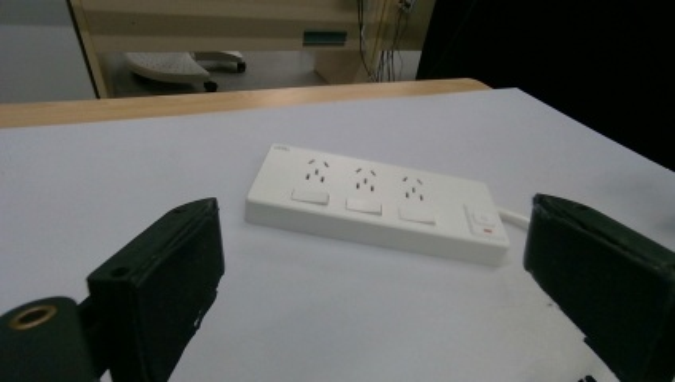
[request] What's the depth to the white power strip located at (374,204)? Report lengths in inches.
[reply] approximately 11.3 inches
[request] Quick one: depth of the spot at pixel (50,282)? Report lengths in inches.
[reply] approximately 8.5 inches
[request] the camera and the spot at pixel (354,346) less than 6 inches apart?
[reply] no
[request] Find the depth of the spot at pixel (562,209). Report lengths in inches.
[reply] approximately 3.2 inches
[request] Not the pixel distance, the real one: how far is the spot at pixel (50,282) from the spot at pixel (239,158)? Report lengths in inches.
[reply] approximately 7.1 inches
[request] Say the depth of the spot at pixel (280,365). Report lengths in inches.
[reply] approximately 7.9 inches
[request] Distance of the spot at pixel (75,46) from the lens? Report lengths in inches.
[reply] approximately 44.5 inches
